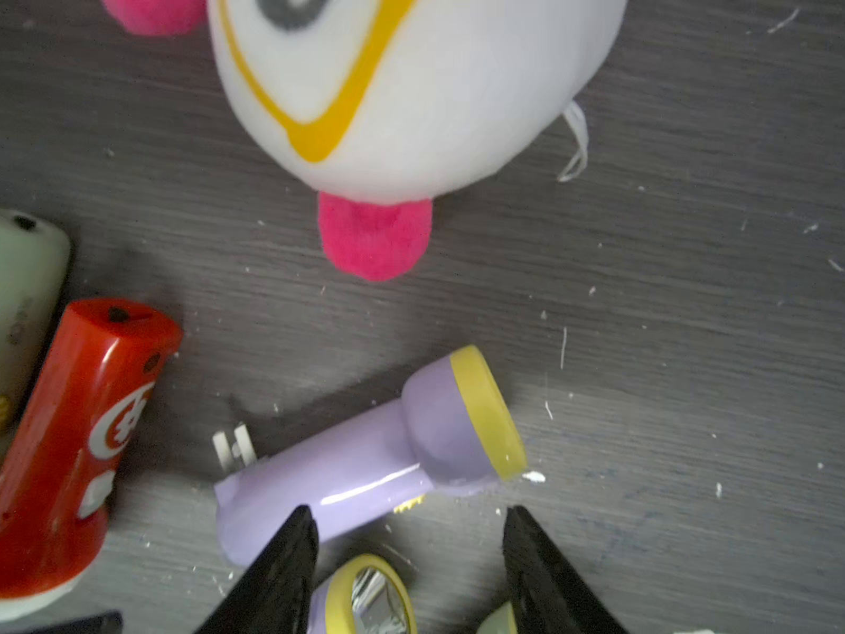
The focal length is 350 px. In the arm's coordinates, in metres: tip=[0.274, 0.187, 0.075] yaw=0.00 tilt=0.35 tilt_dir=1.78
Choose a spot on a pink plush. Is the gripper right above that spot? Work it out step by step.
Pink plush: at (374, 239)
Going straight down, the gripper lands at: (426, 466)
Error right in the picture ≈ -0.016 m
Error up in the picture ≈ 0.071 m
Picture right, in the arm's axes = (cos(yaw), sin(yaw)) = (cos(0.00), sin(0.00)) = (1.000, 0.000)
Picture up, in the arm's axes = (-sin(yaw), cos(yaw)) = (0.000, 1.000)
Move = error right × picture right + error up × picture up = -0.016 × (1.000, 0.000) + 0.071 × (0.000, 1.000) = (-0.016, 0.071) m
Target = tip + move = (0.274, 0.187) + (-0.016, 0.071) = (0.258, 0.258) m
Length of the move = √((-0.016)² + 0.071²) = 0.073 m
Lined up (within 0.02 m)? 0.073 ≥ 0.02, so no
